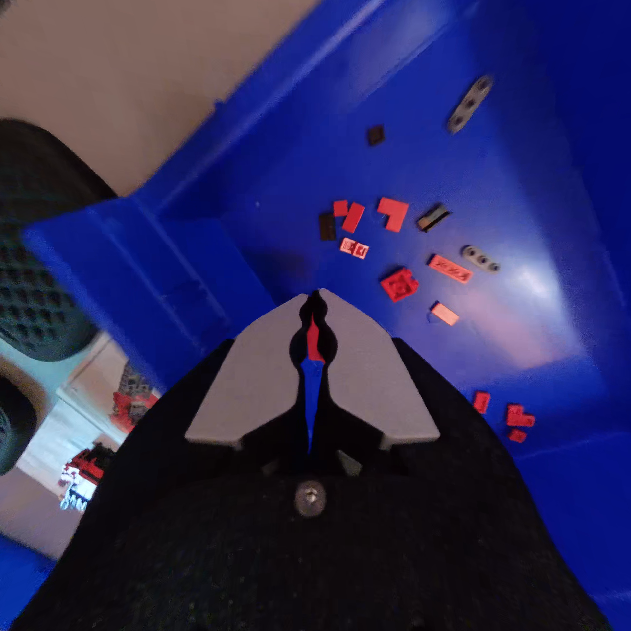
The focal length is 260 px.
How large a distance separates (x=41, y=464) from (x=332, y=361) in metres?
0.456

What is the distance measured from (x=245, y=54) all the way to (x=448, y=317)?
0.191 m

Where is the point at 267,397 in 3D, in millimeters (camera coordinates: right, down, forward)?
(-13, 23, 74)

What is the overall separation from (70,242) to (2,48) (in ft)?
0.597

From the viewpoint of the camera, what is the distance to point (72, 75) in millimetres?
162

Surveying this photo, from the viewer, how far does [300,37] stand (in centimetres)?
9.9

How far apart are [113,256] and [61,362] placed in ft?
0.770

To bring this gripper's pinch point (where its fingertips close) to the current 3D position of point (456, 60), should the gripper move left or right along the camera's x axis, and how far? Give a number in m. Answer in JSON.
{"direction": "right", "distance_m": 0.069}

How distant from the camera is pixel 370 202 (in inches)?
6.18

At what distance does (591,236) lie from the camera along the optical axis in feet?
0.469

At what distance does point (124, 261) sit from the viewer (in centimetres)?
11.2

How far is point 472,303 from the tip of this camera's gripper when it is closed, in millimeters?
103

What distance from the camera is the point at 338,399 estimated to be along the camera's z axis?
73mm

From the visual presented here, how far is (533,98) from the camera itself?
0.419 feet

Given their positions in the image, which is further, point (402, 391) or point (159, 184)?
point (159, 184)

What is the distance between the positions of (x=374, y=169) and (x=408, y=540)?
16.2 centimetres

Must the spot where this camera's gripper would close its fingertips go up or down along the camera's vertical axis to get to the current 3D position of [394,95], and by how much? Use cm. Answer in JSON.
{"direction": "up", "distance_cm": 10.4}

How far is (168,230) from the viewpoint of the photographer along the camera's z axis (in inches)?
5.39

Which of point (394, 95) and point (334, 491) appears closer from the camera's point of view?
point (334, 491)

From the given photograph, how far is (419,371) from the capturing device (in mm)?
82

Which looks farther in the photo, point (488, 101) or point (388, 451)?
point (488, 101)

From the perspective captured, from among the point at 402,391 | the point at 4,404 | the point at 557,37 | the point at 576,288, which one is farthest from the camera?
the point at 4,404

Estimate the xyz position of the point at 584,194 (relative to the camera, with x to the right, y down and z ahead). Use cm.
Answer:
(13.9, -6.3, 13.7)

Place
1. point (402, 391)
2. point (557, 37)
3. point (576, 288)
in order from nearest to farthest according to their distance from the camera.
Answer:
point (402, 391), point (557, 37), point (576, 288)

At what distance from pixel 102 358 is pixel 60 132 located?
173 millimetres

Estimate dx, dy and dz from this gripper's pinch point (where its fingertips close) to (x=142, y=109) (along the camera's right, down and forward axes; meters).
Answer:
(-0.105, -0.117, 0.019)

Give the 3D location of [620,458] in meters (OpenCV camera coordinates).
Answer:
(0.190, 0.090, 0.165)
